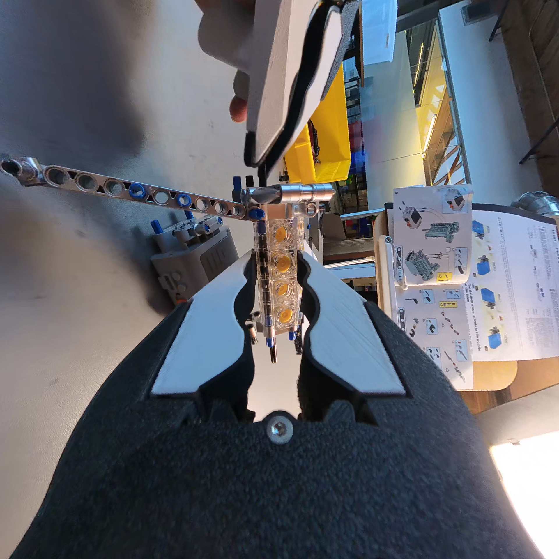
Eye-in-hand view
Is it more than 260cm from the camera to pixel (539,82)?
yes
